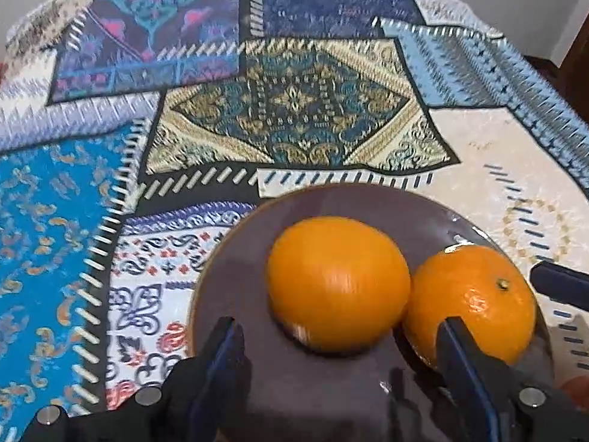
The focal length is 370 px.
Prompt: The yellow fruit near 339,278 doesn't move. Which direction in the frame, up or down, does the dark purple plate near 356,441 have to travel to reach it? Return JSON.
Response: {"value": "up"}

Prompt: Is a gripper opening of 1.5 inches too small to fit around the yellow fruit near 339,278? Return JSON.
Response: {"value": true}

